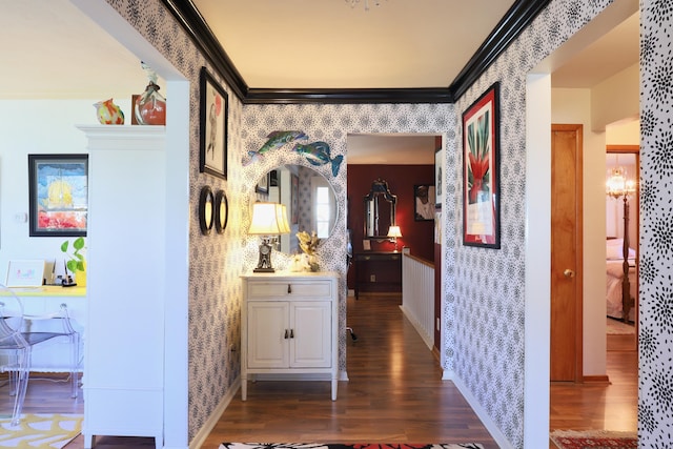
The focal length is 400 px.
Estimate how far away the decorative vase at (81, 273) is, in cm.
358.1
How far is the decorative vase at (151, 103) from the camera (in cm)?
255.9
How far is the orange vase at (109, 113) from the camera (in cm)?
259.8
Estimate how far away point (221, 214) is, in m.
2.906
